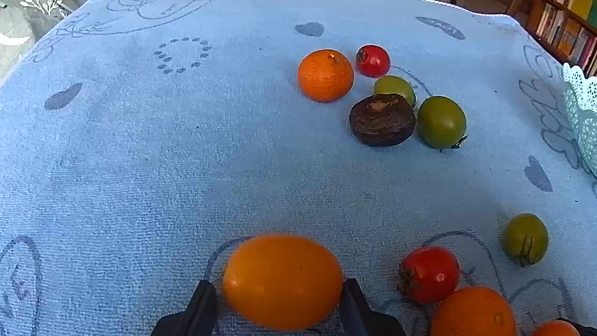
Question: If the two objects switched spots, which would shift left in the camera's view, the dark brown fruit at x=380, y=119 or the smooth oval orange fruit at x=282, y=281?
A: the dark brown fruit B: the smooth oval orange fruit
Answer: A

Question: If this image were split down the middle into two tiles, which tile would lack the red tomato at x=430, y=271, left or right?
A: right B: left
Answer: B

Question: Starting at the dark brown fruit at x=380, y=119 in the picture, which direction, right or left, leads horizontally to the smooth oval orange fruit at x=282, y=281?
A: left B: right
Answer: A

